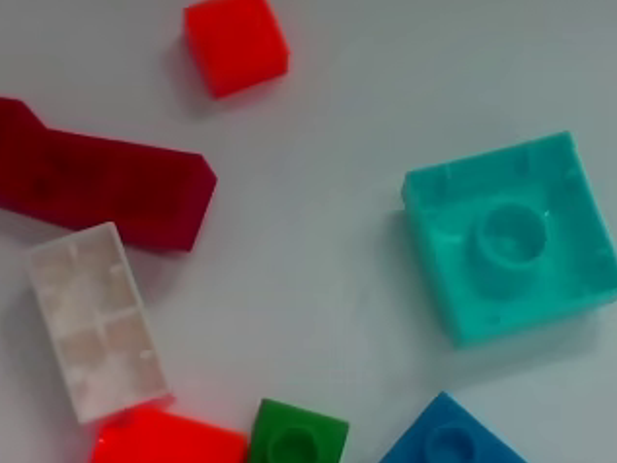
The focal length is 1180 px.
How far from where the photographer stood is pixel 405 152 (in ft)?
0.734

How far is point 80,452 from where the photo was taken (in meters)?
0.202

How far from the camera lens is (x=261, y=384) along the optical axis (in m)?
0.207

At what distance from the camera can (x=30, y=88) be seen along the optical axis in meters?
0.224

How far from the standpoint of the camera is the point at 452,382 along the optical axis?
0.209 metres

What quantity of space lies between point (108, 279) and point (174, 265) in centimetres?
1.6

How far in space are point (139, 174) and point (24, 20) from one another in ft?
0.144

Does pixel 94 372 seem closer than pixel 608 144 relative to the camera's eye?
Yes

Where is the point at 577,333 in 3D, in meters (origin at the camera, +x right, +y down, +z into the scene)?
(0.049, 0.019, 0.213)

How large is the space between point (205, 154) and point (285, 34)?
0.097ft

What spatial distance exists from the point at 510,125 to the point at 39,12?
0.302 ft

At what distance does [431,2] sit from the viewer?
0.235 meters

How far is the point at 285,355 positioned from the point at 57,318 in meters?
0.040

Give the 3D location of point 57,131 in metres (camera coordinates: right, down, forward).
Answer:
(-0.044, -0.018, 0.212)

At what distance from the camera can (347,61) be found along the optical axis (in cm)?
23.0

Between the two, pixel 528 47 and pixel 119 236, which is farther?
pixel 528 47

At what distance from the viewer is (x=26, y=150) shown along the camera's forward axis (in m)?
0.209

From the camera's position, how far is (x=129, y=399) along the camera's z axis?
0.193 metres

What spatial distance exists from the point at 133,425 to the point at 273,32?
7.8cm

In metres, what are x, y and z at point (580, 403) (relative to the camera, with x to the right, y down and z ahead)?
(0.048, 0.031, 0.209)

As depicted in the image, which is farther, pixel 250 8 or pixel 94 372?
pixel 250 8
